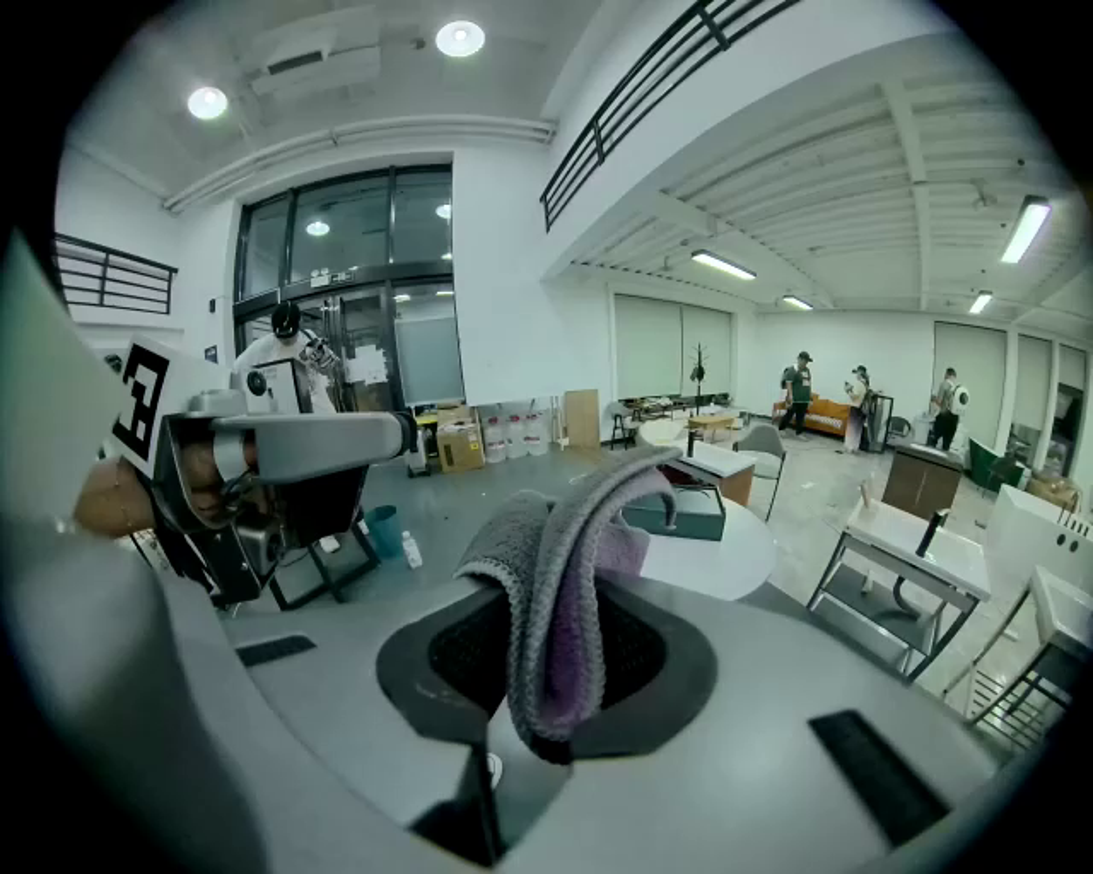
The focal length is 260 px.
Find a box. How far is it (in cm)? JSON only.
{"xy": [456, 425], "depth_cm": 287.9}
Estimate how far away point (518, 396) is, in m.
3.43
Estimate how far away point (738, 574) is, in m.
0.42
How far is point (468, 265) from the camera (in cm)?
299.0
